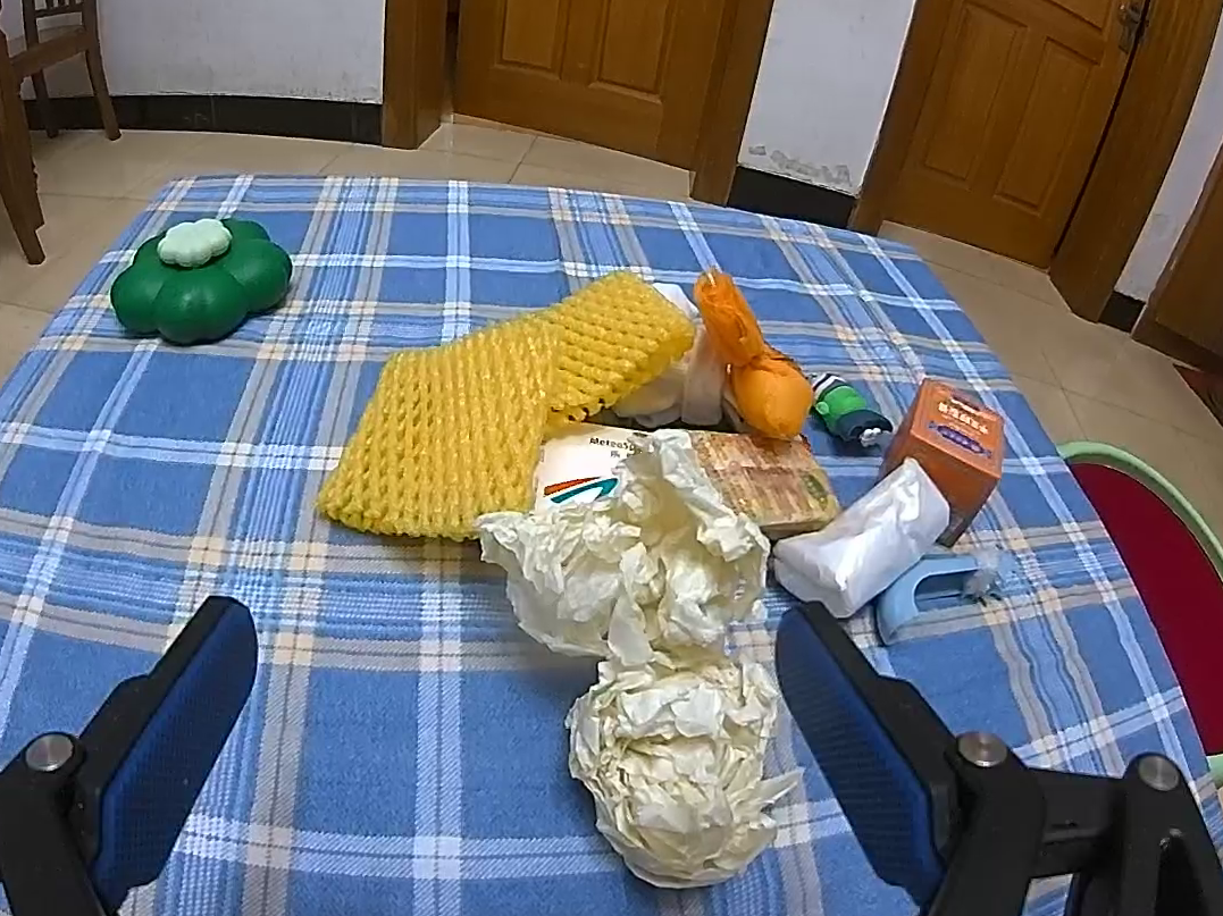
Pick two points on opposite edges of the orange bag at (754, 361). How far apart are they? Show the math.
Real span: about 6.7 cm
Endpoints: (707, 271), (793, 435)
Span in the image = sqrt((793 - 707)^2 + (435 - 271)^2) = 185 px
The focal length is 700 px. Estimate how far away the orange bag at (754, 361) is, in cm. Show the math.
Distance from the camera = focal length * real span / span in the image = 700 * 6.7 / 185 = 25.4 cm
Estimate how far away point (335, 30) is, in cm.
167.9
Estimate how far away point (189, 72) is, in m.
1.813
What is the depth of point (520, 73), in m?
1.948
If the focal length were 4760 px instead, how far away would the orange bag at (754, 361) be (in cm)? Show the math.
Distance from the camera = focal length * real span / span in the image = 4760 * 6.7 / 185 = 172.4 cm
